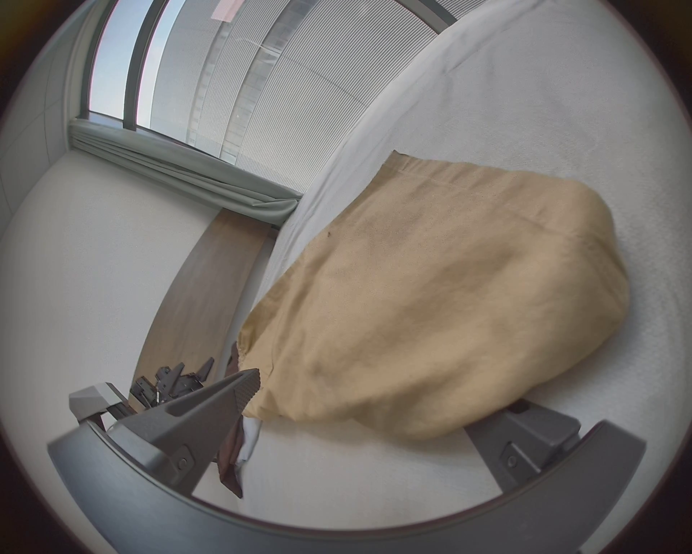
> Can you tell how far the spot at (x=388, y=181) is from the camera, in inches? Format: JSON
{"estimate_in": 7.2}
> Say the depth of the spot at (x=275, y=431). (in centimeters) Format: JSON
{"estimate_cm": 20.3}
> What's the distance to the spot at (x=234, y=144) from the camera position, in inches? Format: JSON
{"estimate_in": 36.1}
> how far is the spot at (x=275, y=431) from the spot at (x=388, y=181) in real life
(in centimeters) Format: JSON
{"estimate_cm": 34.4}
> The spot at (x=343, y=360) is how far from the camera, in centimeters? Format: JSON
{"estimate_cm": 9.8}
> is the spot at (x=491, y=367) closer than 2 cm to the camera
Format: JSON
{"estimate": false}
